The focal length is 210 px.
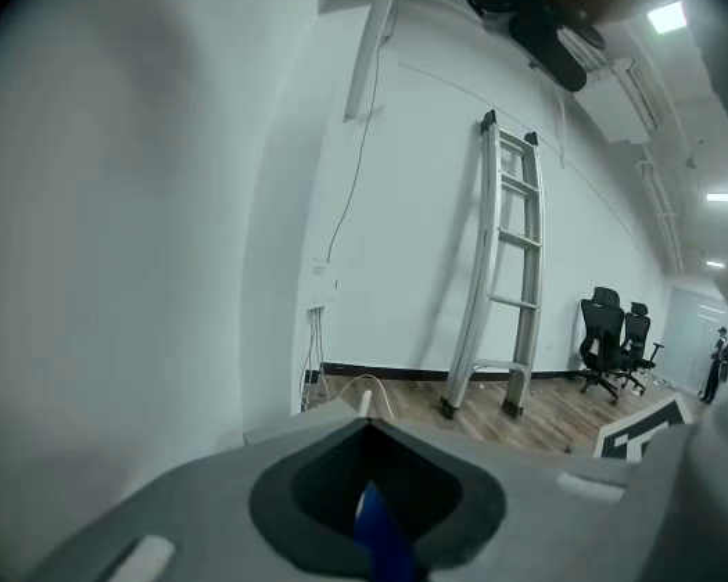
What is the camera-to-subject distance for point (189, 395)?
0.228 metres

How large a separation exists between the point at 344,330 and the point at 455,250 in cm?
85.3

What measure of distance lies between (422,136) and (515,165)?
2.547ft

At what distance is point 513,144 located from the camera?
1.111m

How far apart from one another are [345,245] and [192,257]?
936 millimetres

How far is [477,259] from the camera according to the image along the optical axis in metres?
1.083

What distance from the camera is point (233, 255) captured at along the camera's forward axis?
33.9cm

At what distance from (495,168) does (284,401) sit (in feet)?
4.841

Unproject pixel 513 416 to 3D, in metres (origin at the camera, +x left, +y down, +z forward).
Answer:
(-0.910, 0.743, 0.963)

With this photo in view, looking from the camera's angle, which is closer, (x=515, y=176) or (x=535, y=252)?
(x=535, y=252)

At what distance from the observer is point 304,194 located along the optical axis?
0.379m

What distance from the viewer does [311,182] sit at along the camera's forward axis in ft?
1.241

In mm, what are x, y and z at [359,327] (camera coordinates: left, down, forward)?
(25, 215, 1206)

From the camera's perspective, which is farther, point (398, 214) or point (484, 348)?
point (484, 348)

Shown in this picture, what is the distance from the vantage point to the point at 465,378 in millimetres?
945

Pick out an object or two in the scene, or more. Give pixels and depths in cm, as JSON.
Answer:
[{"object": "metal ladder", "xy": [504, 262], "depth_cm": 133.2}]

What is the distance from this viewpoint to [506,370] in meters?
1.439

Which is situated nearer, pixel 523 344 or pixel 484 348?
pixel 523 344
